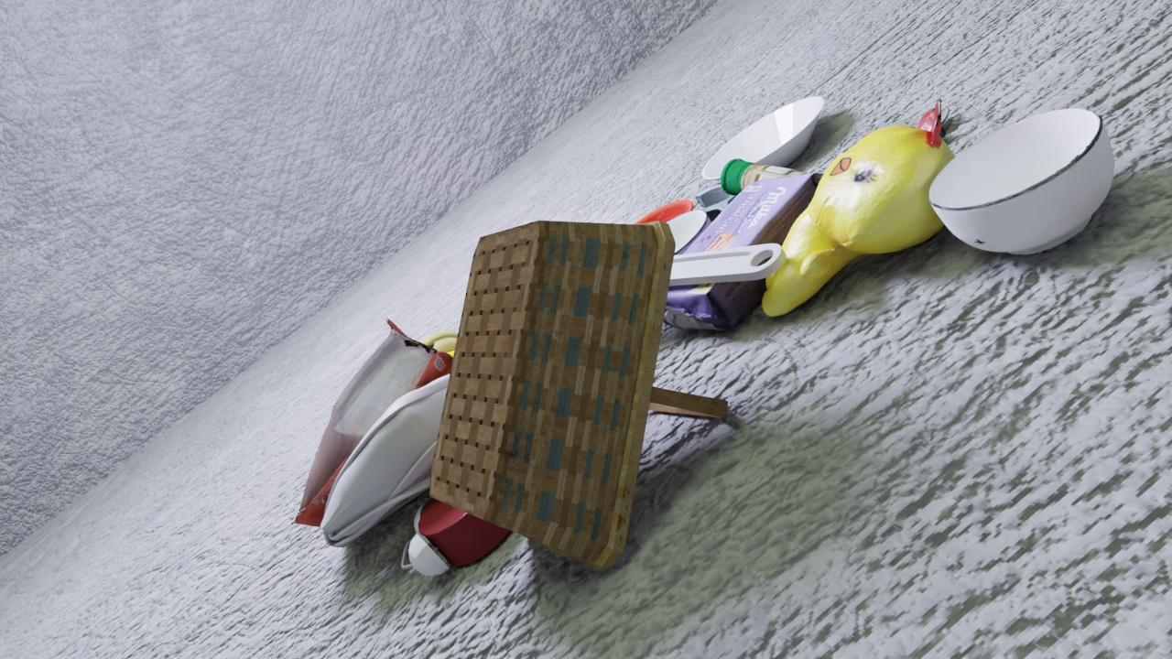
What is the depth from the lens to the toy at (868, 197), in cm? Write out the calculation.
Opposite edges: (939, 104), (764, 313)
Real size across the line of sight ≈ 22.4 cm
Apparent size = √((939 − 764)² + (313 − 104)²) = 273 px
Focal length ≈ 840 px
Distance = focal length × real size / apparent size = 840 × 22.4 / 273 = 68.9 cm
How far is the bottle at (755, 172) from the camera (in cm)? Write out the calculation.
Opposite edges: (725, 192), (791, 169)
Real size across the line of sight ≈ 7.6 cm
Apparent size = √((791 − 725)² + (192 − 169)²) = 70 px
Distance = focal length × real size / apparent size = 840 × 7.6 / 70 = 91.2 cm
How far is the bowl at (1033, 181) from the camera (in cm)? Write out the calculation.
Opposite edges: (932, 181), (1112, 181)
Real size across the line of sight ≈ 12.3 cm
Apparent size = 1112 − 932 = 180 px
Distance = focal length × real size / apparent size = 840 × 12.3 / 180 = 57.4 cm
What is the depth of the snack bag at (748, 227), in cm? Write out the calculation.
Opposite edges: (665, 321), (820, 175)
Real size across the line of sight ≈ 20.5 cm
Apparent size = √((820 − 665)² + (321 − 175)²) = 213 px
Distance = focal length × real size / apparent size = 840 × 20.5 / 213 = 80.8 cm
